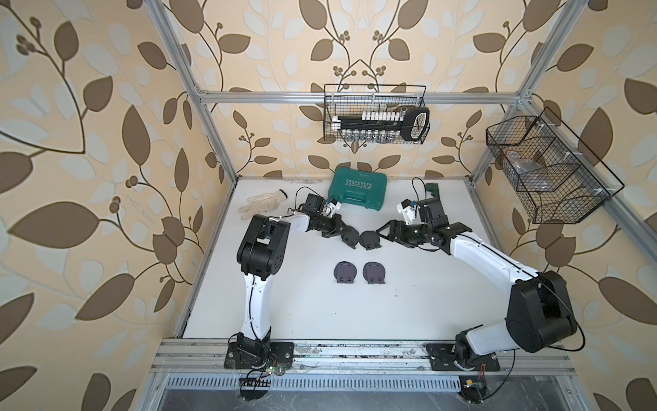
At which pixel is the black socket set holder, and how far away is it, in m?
(413, 123), 0.850 m
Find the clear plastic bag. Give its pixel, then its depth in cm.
(531, 174), 70.7 cm
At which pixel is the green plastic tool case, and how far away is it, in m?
(356, 187), 1.132 m
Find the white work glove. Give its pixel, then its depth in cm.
(262, 202), 112.9 cm
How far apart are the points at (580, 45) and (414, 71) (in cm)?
45.8
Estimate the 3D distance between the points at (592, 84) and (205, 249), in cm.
138.4
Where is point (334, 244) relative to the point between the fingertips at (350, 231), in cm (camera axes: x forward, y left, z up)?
-1.7, 6.0, -4.8
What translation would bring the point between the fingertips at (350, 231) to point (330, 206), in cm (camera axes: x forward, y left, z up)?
-2.0, 7.8, 9.7
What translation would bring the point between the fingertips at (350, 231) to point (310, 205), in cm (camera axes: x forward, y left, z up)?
-12.2, 14.4, 10.1
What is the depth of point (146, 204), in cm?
71.9
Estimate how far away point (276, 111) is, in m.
0.988
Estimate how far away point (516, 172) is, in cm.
72.5
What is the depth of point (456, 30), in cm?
78.1
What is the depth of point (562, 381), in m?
0.722
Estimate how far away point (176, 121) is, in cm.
84.2
